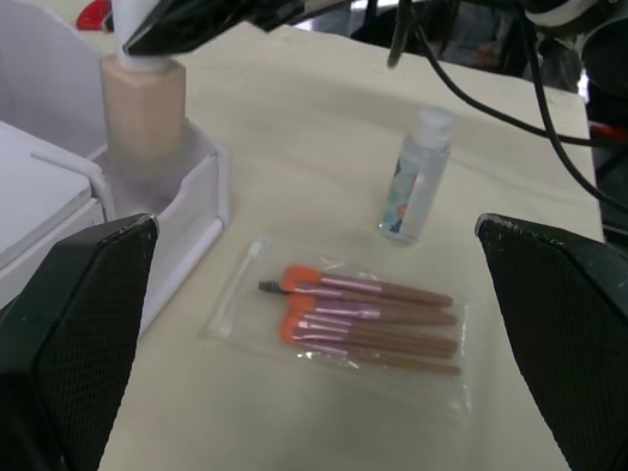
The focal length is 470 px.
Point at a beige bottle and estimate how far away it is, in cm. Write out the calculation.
Location: (145, 86)
Endpoints: (102, 70), (183, 70)
Span in pixels = 183 - 102 = 81 px
True span ≈ 4.3 cm
Depth = focal length * true span / span in pixels = 470 * 4.3 / 81 = 25.0 cm
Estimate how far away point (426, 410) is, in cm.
24.9
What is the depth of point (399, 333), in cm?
28.5
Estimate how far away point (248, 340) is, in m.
0.281
